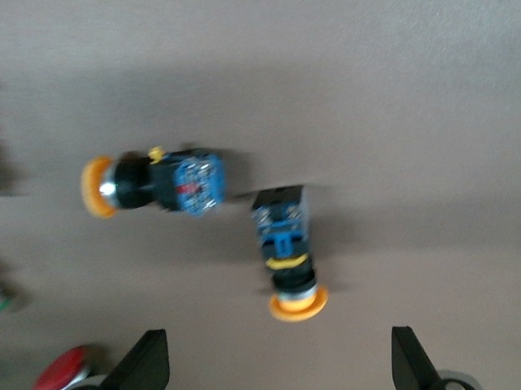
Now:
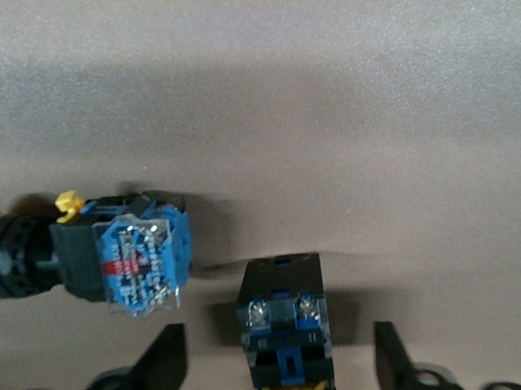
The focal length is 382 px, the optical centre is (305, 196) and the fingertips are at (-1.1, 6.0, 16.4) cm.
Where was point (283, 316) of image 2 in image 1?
[278, 215]
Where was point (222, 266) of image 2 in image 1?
[243, 195]
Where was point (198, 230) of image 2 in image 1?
[228, 172]
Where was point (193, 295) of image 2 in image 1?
[226, 212]
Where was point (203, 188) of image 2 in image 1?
[232, 145]
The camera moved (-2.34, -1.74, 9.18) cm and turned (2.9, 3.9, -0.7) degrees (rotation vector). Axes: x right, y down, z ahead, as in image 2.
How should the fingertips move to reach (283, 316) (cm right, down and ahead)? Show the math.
Same point in image 1: (278, 215)
Lens distortion: small
With the camera's turn undone = (278, 215) rotated by (-2.9, -3.9, 0.7) degrees = (251, 234)
Parallax in y = 234 - 316 = -82 px
Pixels from centre = 234 - 196 = 38 px
Depth = (focal length × move down - pixels from centre × move ahead) / parallax = (382 × (-1.74) - 38 × 9.18) / (-82) = (-664.68 - 348.84) / (-82) = -1013.52 / (-82) = 12.4 cm
Right of the camera = (x - centre x) × depth / focal length = (283 - 305) × 12.4 / 382 = -0.7 cm
Down from the camera = (y - centre y) × depth / focal length = (316 - 196) × 12.4 / 382 = 3.9 cm
From the fingertips = (right, down, depth) - fingertips = (-0.7, 3.9, 12.4) - (-1.1, 6.0, 16.4) = (0.4, -2.1, -4.0) cm
Between the fingers? no
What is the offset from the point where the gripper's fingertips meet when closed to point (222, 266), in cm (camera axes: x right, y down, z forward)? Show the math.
Same point in image 1: (243, 195)
Lens distortion: small
With the camera's turn undone = (243, 195) rotated by (-2.9, -3.9, 0.7) degrees = (216, 214)
Parallax in y = 214 - 266 = -52 px
Pixels from centre = 214 - 196 = 18 px
Depth = (focal length × move down - pixels from centre × move ahead) / parallax = (382 × (-1.74) - 18 × 9.18) / (-52) = (-664.68 - 165.24) / (-52) = -829.92 / (-52) = 16.0 cm
Right of the camera = (x - centre x) × depth / focal length = (222 - 305) × 16.0 / 382 = -3.5 cm
Down from the camera = (y - centre y) × depth / focal length = (266 - 196) × 16.0 / 382 = 2.9 cm
From the fingertips = (right, down, depth) - fingertips = (-3.5, 2.9, 16.0) - (-1.1, 6.0, 16.4) = (-2.4, -3.1, -0.4) cm
Between the fingers? no
